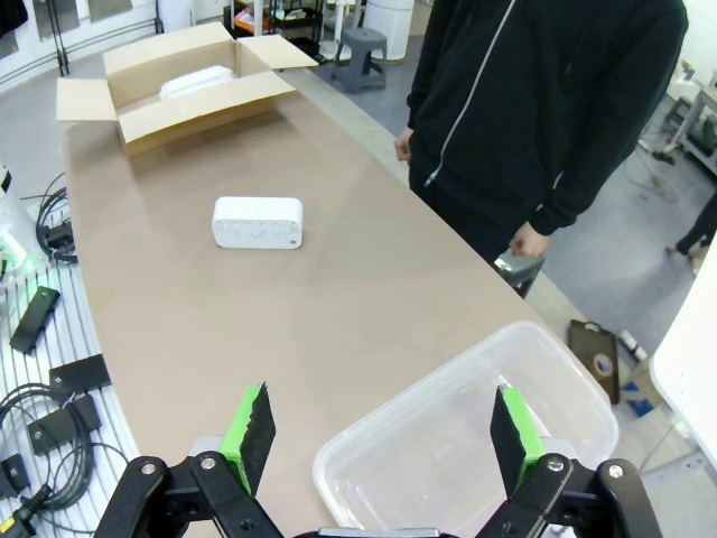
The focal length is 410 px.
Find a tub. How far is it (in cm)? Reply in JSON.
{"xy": [538, 370], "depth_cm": 48.7}
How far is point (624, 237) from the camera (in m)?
2.24
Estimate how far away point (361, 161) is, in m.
0.80
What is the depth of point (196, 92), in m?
0.71
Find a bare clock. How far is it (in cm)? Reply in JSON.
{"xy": [258, 223], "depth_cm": 58.1}
